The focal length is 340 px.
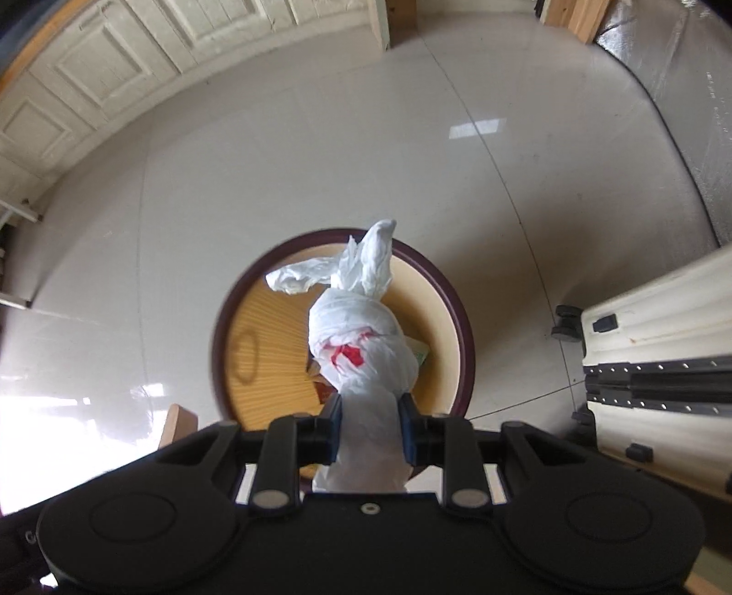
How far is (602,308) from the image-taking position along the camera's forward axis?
0.367m

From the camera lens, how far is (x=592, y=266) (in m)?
0.523

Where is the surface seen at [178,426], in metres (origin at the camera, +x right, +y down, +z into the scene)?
(-0.111, 0.061, 0.164)

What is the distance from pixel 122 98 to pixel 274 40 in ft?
1.564

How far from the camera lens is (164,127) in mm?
702

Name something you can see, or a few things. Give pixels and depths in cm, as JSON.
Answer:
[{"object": "cream wheeled case", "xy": [648, 366], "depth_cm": 27.5}, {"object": "bin", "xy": [462, 321], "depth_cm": 28.2}, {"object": "knotted white plastic bag", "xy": [362, 347], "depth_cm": 14.2}]

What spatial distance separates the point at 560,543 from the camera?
40 mm

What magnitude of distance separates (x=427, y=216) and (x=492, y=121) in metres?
0.275

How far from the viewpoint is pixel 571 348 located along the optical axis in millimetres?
507

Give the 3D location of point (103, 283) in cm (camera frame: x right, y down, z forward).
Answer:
(-66.7, -8.6, 64.4)

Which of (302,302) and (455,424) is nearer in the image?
(455,424)

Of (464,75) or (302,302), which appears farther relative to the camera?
(464,75)

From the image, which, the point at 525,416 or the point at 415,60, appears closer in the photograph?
the point at 525,416

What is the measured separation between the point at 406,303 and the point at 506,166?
1.214ft

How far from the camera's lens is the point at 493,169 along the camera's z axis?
0.571 meters

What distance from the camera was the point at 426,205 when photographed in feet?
1.884

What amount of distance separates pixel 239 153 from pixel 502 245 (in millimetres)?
576

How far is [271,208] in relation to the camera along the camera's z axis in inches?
23.99
